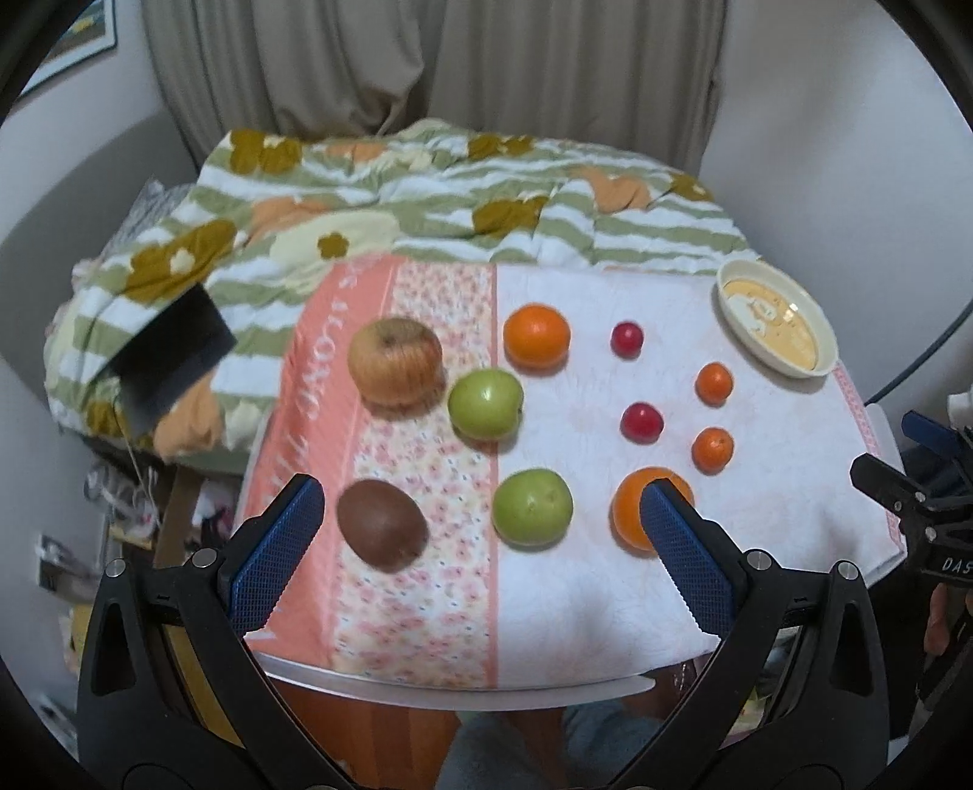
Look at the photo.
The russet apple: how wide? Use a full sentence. Width-wise, the russet apple comes in at 7.0 centimetres.
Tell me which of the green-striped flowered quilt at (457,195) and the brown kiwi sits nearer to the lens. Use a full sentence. When the green-striped flowered quilt and the brown kiwi are compared by distance to the camera, the closer is the brown kiwi.
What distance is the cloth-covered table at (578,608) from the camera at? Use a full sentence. From the viewpoint of this photo, the cloth-covered table is 20.8 centimetres away.
